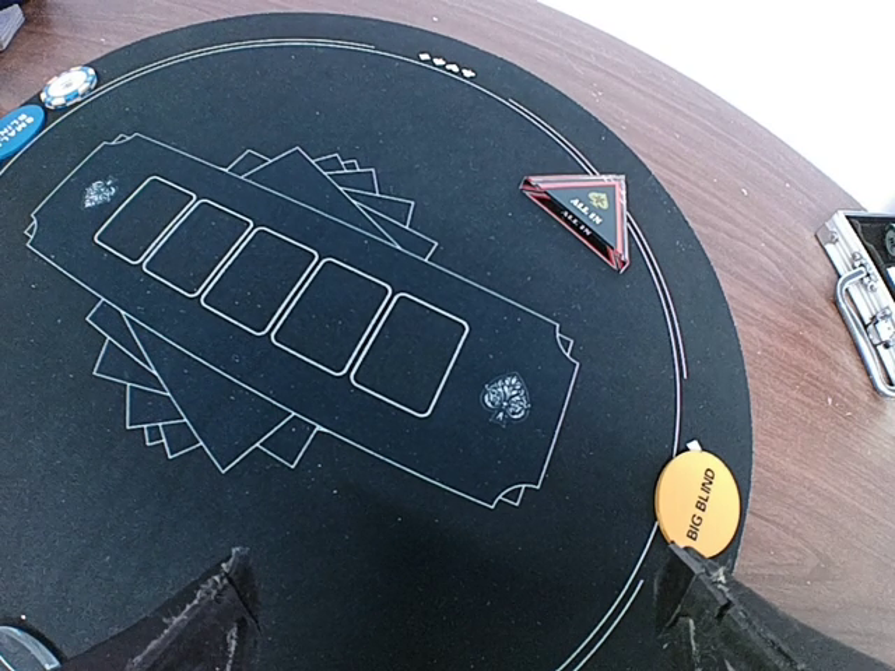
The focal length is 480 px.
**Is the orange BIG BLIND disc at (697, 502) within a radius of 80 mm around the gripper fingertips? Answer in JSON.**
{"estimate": false}

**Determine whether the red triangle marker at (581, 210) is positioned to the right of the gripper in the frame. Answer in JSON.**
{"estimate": true}

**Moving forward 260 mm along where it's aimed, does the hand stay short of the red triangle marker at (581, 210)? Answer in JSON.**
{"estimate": false}

